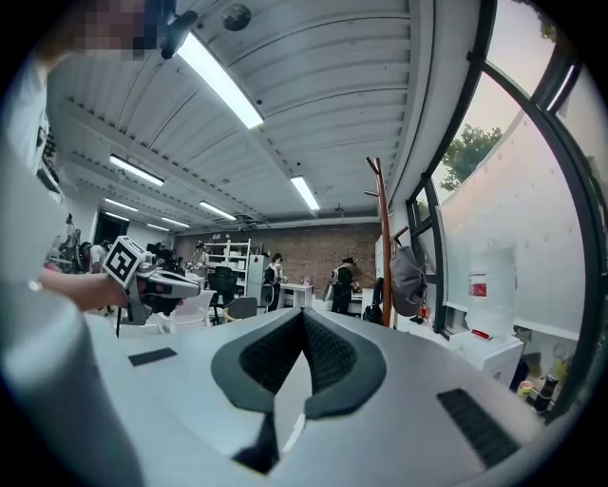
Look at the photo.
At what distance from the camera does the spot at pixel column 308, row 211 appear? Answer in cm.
424.7
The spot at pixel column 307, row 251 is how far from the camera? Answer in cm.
427.5
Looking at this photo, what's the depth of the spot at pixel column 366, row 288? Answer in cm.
352.6
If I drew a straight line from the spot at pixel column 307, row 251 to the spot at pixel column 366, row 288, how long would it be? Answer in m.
1.960
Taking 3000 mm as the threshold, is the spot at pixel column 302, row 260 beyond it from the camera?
yes
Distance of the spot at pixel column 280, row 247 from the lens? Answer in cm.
456.1
